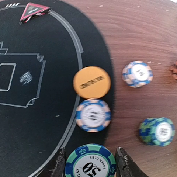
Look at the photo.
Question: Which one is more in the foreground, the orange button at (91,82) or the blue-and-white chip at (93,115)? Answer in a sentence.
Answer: Looking at the orange button at (91,82) and the blue-and-white chip at (93,115), what sits nearer the lens is the blue-and-white chip.

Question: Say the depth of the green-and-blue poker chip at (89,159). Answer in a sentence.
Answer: The camera sees the green-and-blue poker chip at (89,159) at a depth of 8.3 cm.

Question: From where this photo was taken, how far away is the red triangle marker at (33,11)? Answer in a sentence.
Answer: In camera coordinates, the red triangle marker at (33,11) has a depth of 20.8 cm.

